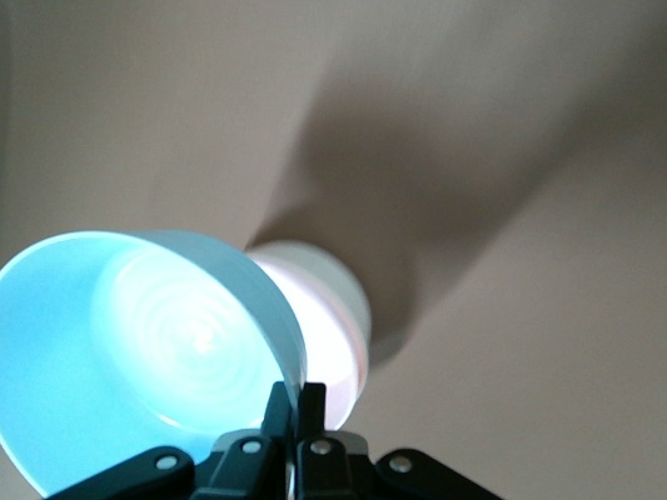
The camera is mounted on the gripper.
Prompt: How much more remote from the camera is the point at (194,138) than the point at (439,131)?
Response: 0.057 meters.

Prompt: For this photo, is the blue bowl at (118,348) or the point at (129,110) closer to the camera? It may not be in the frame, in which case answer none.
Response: The blue bowl at (118,348).

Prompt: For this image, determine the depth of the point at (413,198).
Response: 0.266 meters.

